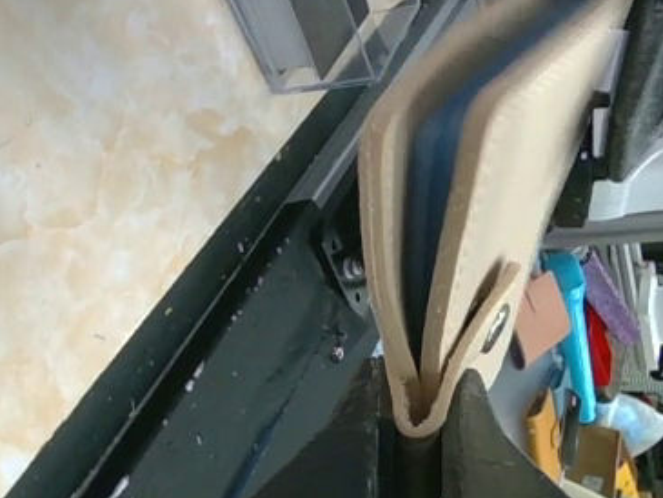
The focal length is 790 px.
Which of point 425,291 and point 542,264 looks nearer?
point 425,291

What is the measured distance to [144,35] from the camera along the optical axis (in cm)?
35.6

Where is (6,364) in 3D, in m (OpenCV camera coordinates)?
(-0.112, 0.040, 0.284)

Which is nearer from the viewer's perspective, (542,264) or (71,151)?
(71,151)

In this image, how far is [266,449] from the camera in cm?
40.2

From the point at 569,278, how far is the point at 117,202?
2.190ft

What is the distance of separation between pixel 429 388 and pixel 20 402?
217mm

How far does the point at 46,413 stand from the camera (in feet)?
0.971

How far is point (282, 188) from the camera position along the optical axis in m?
0.453

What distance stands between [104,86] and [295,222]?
0.482 ft

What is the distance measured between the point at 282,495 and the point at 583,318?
898mm

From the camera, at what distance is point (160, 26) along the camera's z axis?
0.366 m

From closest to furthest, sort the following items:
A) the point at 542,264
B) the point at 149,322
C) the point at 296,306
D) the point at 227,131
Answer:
the point at 149,322 < the point at 227,131 < the point at 296,306 < the point at 542,264

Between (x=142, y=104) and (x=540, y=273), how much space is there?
1.982 feet

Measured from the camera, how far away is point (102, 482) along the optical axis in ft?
1.047

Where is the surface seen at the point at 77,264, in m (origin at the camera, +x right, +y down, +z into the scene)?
(-0.097, 0.006, 0.314)

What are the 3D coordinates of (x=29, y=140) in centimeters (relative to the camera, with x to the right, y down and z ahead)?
(-10.8, -3.9, 29.9)

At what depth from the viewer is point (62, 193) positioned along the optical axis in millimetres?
311

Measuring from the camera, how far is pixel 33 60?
30.5 centimetres

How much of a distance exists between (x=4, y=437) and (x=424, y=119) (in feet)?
0.753

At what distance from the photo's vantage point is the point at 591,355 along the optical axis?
3.259ft

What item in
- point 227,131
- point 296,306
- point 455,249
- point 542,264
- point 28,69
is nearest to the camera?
point 455,249

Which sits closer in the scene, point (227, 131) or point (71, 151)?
point (71, 151)
